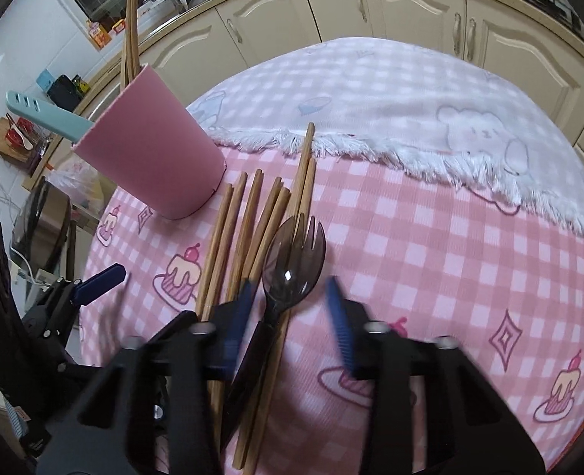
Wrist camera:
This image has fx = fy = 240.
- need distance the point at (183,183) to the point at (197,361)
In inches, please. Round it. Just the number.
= 5
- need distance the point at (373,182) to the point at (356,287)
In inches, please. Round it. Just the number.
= 3
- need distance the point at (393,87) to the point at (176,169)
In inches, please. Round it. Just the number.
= 8
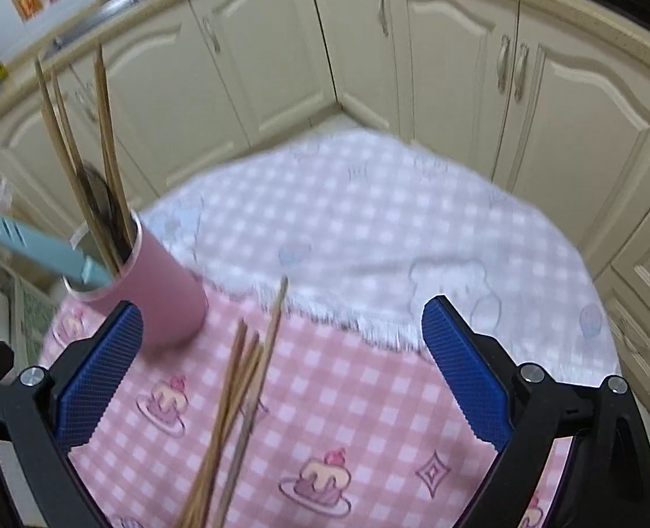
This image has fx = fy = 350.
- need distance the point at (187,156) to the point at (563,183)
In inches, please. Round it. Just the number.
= 48
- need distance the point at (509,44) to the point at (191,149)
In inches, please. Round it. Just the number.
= 44
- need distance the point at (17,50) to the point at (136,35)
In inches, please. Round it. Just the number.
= 31
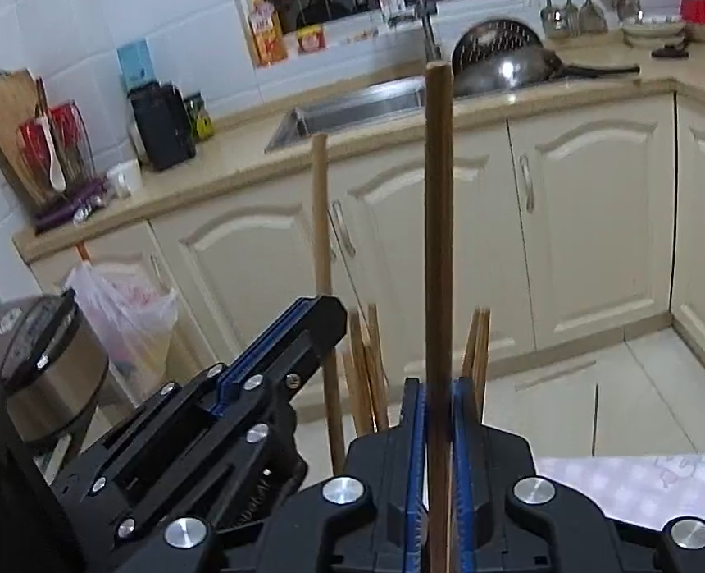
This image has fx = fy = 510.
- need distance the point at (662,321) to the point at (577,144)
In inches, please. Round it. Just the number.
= 26
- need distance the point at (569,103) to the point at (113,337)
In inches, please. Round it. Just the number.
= 47
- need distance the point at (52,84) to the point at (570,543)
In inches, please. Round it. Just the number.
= 65
